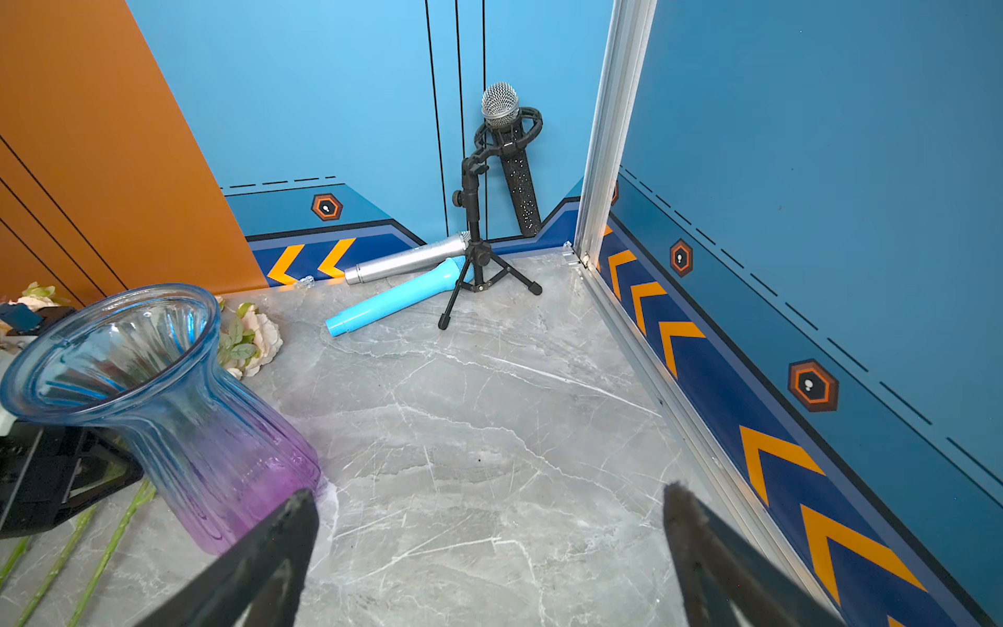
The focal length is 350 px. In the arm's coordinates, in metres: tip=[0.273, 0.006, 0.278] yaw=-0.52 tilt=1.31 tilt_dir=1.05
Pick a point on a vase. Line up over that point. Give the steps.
Vase: at (123, 369)
Where the gripper would land: below the image
Gap right in the image ≈ -0.251 m
Gap up in the image ≈ 0.112 m
Image right, in the arm's axes = (cos(yaw), sin(yaw)) = (cos(-0.52), sin(-0.52)) = (0.868, -0.497)
Image up, in the arm's axes = (-sin(yaw), cos(yaw)) = (0.497, 0.868)
Move = gap right * image right + gap up * image up = -0.251 * (0.868, -0.497) + 0.112 * (0.497, 0.868) = (-0.162, 0.222) m
Target = tip + move = (0.273, 0.006) + (-0.162, 0.222) = (0.111, 0.228) m
Length of the move = sqrt((-0.162)^2 + 0.222^2) = 0.275 m
Lined up before moving (within 0.02 m)? 0.275 >= 0.02, so no
